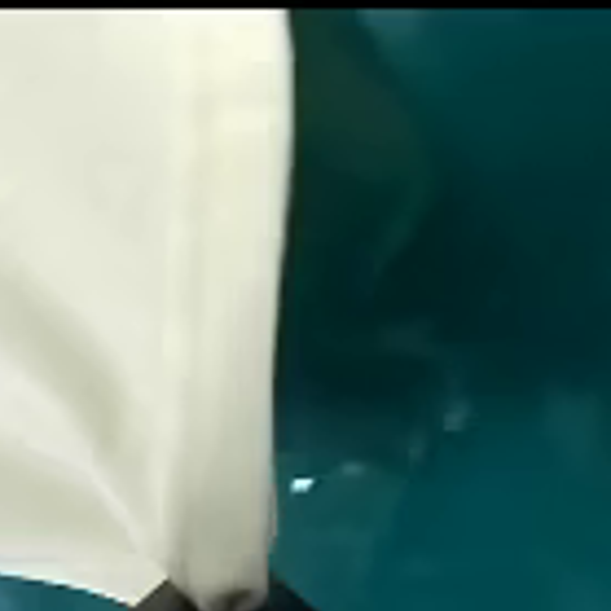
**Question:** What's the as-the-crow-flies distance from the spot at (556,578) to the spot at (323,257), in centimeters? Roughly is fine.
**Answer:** 9

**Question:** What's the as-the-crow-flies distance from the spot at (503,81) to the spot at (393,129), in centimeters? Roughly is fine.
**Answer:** 2

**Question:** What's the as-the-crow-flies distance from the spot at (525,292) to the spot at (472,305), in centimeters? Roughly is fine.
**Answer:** 1

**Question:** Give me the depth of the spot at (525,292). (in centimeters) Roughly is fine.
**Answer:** 18

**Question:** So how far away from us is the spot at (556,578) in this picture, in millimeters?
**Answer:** 217

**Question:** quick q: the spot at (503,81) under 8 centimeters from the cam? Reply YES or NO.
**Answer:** NO

